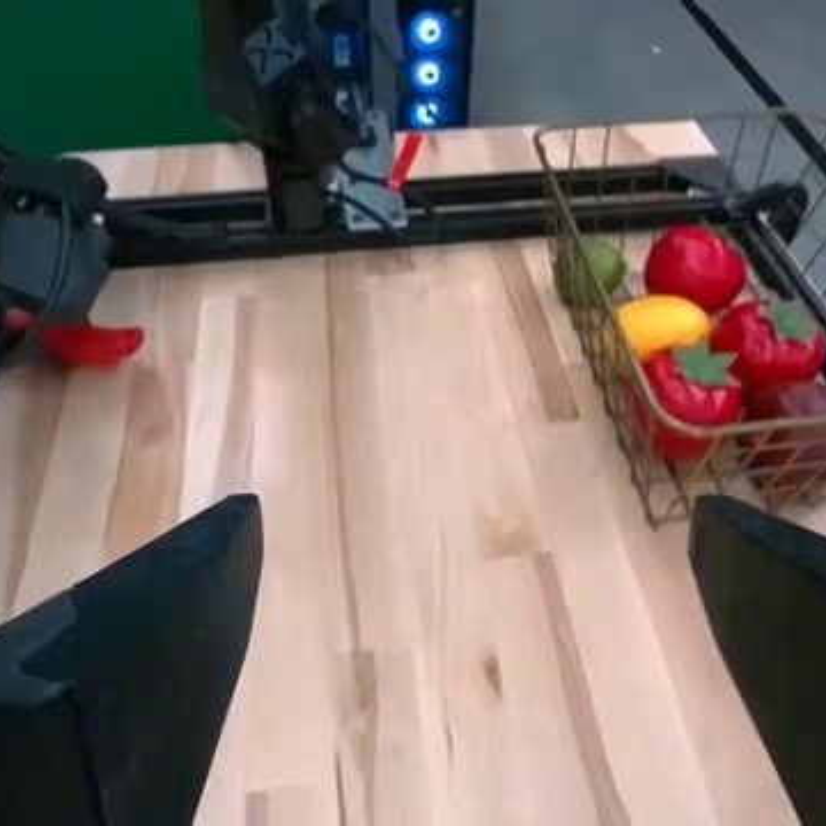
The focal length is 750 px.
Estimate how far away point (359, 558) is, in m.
0.436
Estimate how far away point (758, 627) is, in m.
0.090
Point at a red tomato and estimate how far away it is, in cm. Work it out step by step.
Pixel: (767, 333)
Edge pixels: (712, 349), (822, 335)
Size in pixels = √((822 − 712)² + (349 − 335)²) = 111 px
True size ≈ 6.8 cm
Depth = focal length × true size / size in pixels = 750 × 6.8 / 111 = 45.9 cm
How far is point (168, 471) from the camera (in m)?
0.476
